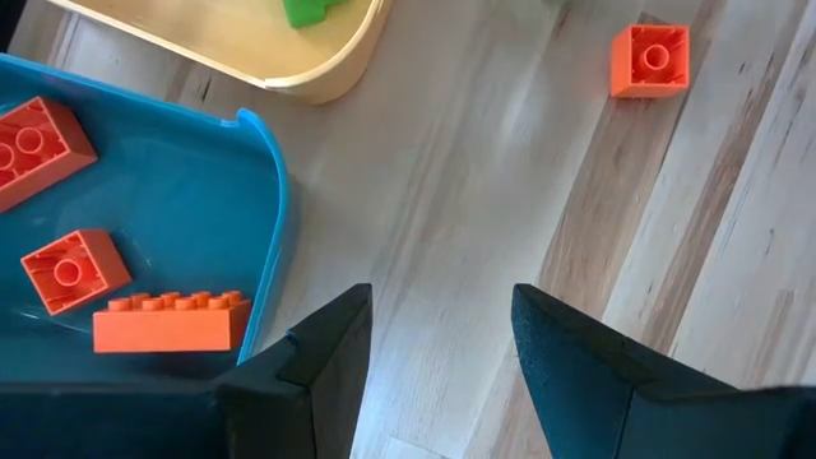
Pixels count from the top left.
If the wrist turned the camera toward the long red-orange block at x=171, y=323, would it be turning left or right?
left
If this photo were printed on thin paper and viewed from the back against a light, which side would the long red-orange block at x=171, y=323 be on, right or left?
right
